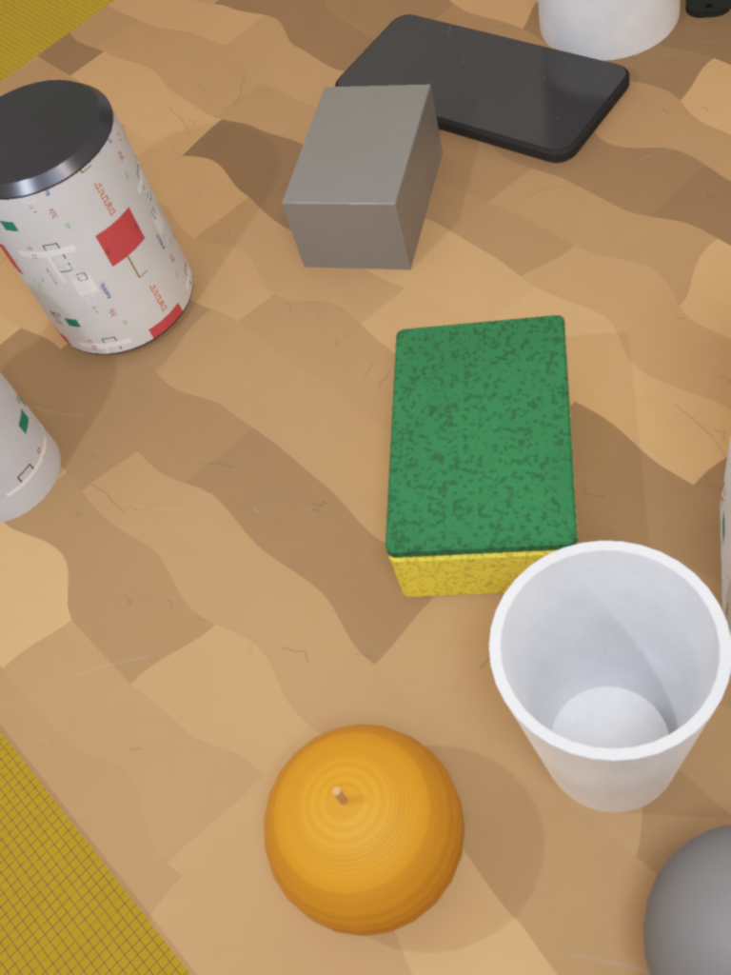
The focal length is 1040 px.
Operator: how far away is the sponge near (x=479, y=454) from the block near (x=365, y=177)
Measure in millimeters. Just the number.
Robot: 166
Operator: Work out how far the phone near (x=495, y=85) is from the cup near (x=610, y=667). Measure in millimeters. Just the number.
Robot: 339
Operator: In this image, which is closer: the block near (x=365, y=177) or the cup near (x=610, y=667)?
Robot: cup
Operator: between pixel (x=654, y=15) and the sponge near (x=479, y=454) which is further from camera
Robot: pixel (x=654, y=15)
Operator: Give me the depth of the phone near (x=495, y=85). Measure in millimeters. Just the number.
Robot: 558
